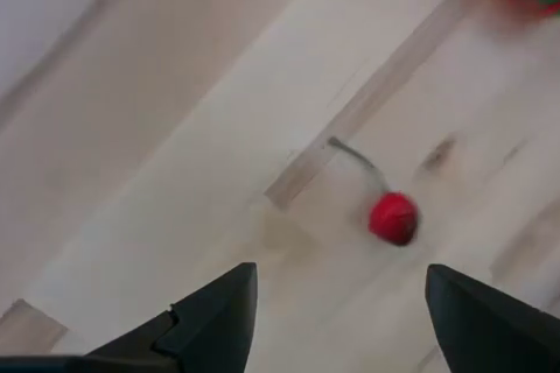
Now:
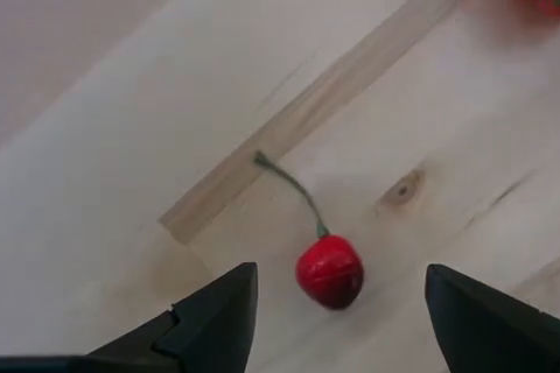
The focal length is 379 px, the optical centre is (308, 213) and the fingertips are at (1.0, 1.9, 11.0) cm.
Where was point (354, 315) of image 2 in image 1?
[413, 250]
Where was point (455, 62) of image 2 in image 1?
[470, 56]
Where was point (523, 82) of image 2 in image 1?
[521, 67]
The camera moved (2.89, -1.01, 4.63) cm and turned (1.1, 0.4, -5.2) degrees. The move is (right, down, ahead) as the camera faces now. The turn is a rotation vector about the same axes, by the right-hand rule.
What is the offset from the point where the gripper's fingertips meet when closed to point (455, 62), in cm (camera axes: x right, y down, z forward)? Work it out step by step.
In image 1: (470, 56)
Lens distortion: small
Without the rotation = (470, 56) rotated by (-1.1, -0.4, 5.2) degrees = (479, 80)
Disparity in x = 479 - 455 = 24 px
Pixels from centre = 479 - 308 = 171 px
Depth = (focal length × move right - pixels from centre × move ahead) / disparity = (379 × 2.89 - 171 × 4.63) / 24 = (1095.31 - 791.73) / 24 = 303.58 / 24 = 12.6 cm
Right of the camera = (x - centre x) × depth / focal length = (455 - 308) × 12.6 / 379 = 4.9 cm
Down from the camera = (y - centre y) × depth / focal length = (62 - 213) × 12.6 / 379 = -5.0 cm
From the fingertips = (right, down, depth) - fingertips = (4.9, -5.0, 12.6) - (1.0, 1.9, 11.0) = (3.9, -6.9, 1.6) cm
If I closed now, would that point be between the fingertips? no
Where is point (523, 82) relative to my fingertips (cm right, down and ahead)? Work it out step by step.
In image 1: (521, 67)
Lens distortion: small
Without the rotation = (521, 67) rotated by (-1.1, -0.4, 5.2) degrees = (528, 95)
Disparity in y = 95 - 82 = 13 px
Pixels from centre = 95 - 213 = -118 px
Depth = (focal length × move down - pixels from centre × move ahead) / disparity = (379 × (-1.01) - (-118) × 4.63) / 13 = (-382.79 - (-546.34)) / 13 = 163.55 / 13 = 12.6 cm
Right of the camera = (x - centre x) × depth / focal length = (523 - 308) × 12.6 / 379 = 7.1 cm
Down from the camera = (y - centre y) × depth / focal length = (82 - 213) × 12.6 / 379 = -4.4 cm
From the fingertips = (right, down, depth) - fingertips = (7.1, -4.4, 12.6) - (1.0, 1.9, 11.0) = (6.1, -6.3, 1.6) cm
If I closed now, would that point be between the fingertips? no
